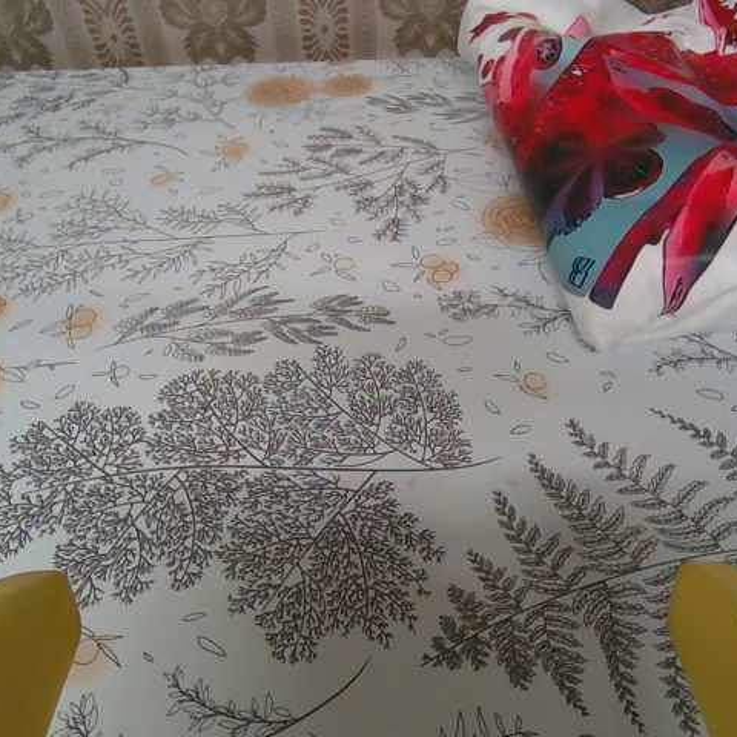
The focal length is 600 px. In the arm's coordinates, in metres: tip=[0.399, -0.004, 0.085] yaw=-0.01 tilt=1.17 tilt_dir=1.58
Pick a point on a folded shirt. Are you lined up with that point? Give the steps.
Folded shirt: pixel (668, 169)
Where the gripper would land if lowered straight down: (384, 707)
Error right in the image: about 0.109 m
Error up in the image: about 0.163 m
Image right, in the arm's axes = (cos(yaw), sin(yaw)) = (cos(-0.01), sin(-0.01)) = (1.000, -0.010)
Image up, in the arm's axes = (-sin(yaw), cos(yaw)) = (0.010, 1.000)
Move = error right * image right + error up * image up = 0.109 * (1.000, -0.010) + 0.163 * (0.010, 1.000) = (0.111, 0.162) m
New position = tip + move = (0.399, -0.004) + (0.111, 0.162) = (0.510, 0.158) m
Length of the move = sqrt(0.111^2 + 0.162^2) = 0.196 m
Lined up (within 0.02 m)? 0.196 >= 0.02, so no
